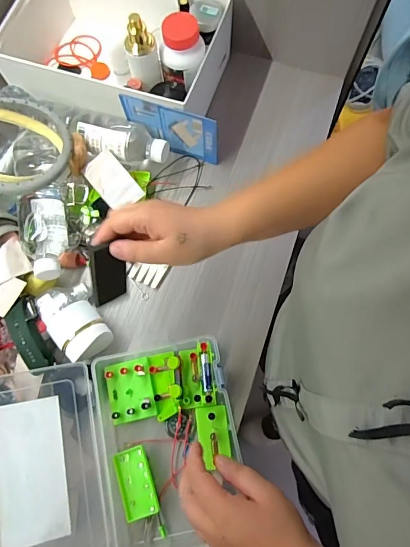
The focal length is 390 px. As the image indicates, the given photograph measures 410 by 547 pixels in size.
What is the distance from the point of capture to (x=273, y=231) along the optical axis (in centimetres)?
39.9

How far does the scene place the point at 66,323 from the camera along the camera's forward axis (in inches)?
19.17

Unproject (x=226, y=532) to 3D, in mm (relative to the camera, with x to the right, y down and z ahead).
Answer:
(18, 224, 339)

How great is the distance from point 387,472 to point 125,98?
0.511m

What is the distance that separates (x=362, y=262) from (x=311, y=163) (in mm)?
178

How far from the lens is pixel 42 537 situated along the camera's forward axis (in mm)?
427

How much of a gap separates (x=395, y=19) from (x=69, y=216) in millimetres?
833

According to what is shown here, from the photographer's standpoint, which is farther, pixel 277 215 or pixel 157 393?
pixel 157 393

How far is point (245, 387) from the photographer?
515 mm

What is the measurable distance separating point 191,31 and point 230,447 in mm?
545

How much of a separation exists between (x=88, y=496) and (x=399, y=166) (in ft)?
1.615

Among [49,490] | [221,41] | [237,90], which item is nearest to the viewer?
[49,490]

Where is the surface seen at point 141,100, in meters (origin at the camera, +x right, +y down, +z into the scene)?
(-0.086, -0.233, 0.527)

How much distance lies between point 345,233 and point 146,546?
42.8 centimetres

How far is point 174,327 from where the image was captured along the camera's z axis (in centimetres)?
54.1

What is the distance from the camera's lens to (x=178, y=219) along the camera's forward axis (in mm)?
380

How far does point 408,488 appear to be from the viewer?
0.213 meters

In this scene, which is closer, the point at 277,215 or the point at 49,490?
the point at 277,215

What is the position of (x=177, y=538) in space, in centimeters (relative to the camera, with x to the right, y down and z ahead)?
(-3.2, 30.9, 45.8)

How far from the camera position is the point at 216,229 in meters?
0.380

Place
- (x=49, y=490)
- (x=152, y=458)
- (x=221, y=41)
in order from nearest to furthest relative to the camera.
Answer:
(x=49, y=490)
(x=152, y=458)
(x=221, y=41)

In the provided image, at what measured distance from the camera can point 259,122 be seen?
2.068 feet

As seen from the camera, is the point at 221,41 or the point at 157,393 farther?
the point at 221,41
